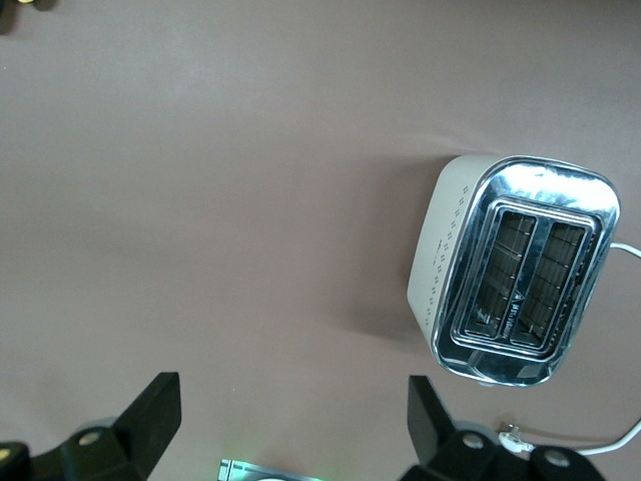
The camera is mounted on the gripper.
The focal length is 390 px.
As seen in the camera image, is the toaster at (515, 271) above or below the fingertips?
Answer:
above
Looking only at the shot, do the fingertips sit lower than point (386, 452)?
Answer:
no
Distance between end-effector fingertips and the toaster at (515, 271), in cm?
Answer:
~32.6 cm
